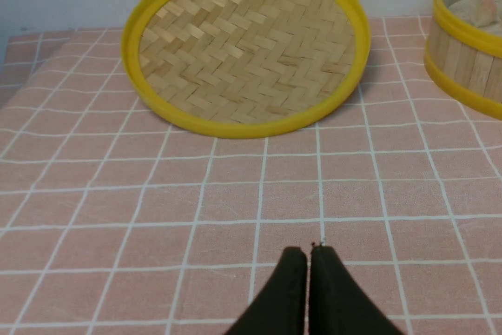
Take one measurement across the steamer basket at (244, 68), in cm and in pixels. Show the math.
Actual size ≈ 24.3 cm
Opposite edges: (125, 69), (364, 69)
Apparent size = 364 − 125 = 239 px
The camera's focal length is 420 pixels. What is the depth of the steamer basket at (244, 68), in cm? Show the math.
Depth = focal length × actual size / apparent size = 420 × 24.3 / 239 = 42.7 cm
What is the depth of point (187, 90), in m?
0.425
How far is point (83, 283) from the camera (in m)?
0.276
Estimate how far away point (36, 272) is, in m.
0.283
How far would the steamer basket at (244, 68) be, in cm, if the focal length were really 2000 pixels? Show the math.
Depth = focal length × actual size / apparent size = 2000 × 24.3 / 239 = 203.3 cm
